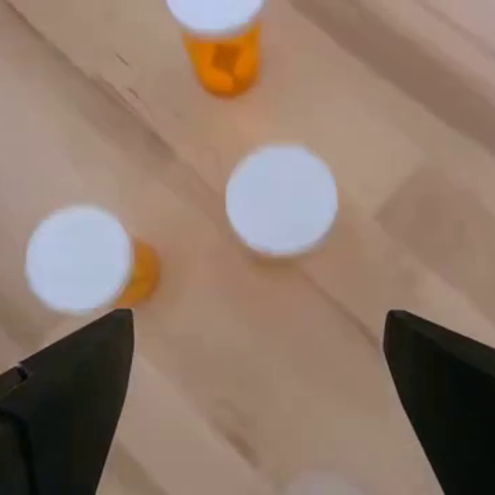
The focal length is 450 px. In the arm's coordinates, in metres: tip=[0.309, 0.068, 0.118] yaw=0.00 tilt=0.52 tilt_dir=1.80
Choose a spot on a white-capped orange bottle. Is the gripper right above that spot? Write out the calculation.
White-capped orange bottle: pixel (217, 21)
Going straight down, the gripper lands at: (271, 319)
Gap right in the image ≈ -0.020 m
Gap up in the image ≈ 0.128 m
Image right, in the arm's axes = (cos(yaw), sin(yaw)) = (cos(0.00), sin(0.00)) = (1.000, 0.000)
Image up, in the arm's axes = (-sin(yaw), cos(yaw)) = (0.000, 1.000)
Move = gap right · image right + gap up · image up = -0.020 · (1.000, 0.000) + 0.128 · (0.000, 1.000) = (-0.020, 0.128) m
Target = tip + move = (0.309, 0.068) + (-0.020, 0.128) = (0.289, 0.196) m
Distance to move = √((-0.020)² + 0.128²) = 0.130 m
Lined up (within 0.02 m)? 0.130 ≥ 0.02, so no
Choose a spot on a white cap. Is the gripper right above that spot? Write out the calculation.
White cap: pixel (282, 194)
Going straight down, the gripper lands at: (271, 319)
Gap right in the image ≈ 0.006 m
Gap up in the image ≈ 0.051 m
Image right, in the arm's axes = (cos(yaw), sin(yaw)) = (cos(0.00), sin(0.00)) = (1.000, 0.000)
Image up, in the arm's axes = (-sin(yaw), cos(yaw)) = (0.000, 1.000)
Move = gap right · image right + gap up · image up = 0.006 · (1.000, 0.000) + 0.051 · (0.000, 1.000) = (0.006, 0.051) m
Target = tip + move = (0.309, 0.068) + (0.006, 0.051) = (0.315, 0.119) m
Distance to move = √(0.006² + 0.051²) = 0.051 m
Lined up (within 0.02 m)? 0.051 ≥ 0.02, so no
